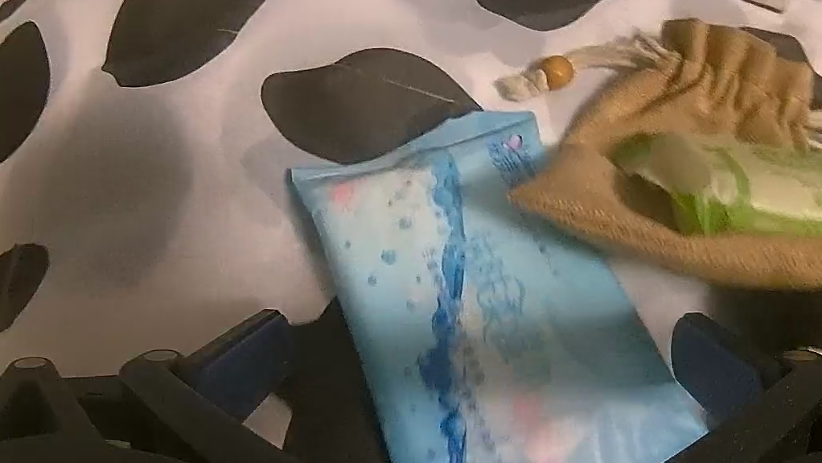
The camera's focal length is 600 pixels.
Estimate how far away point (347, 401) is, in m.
0.144
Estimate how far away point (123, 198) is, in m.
0.159
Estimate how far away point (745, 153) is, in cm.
16.5
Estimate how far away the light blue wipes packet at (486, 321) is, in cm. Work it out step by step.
Real size: about 7.1 cm
Edge pixels: (361, 366), (614, 275)
Apparent size = sqrt((614 - 361)^2 + (366 - 275)^2) = 269 px
Depth = focal length * real size / apparent size = 600 * 7.1 / 269 = 15.8 cm
